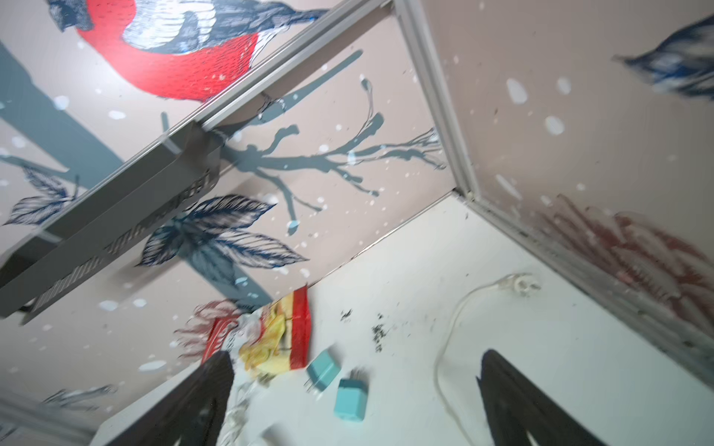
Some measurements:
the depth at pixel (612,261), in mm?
342 mm
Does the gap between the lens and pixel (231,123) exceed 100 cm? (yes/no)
no
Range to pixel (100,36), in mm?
400 mm
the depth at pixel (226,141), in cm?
50.1 cm
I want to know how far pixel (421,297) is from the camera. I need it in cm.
45.1 cm
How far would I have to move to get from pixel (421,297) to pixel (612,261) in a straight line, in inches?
10.6 in
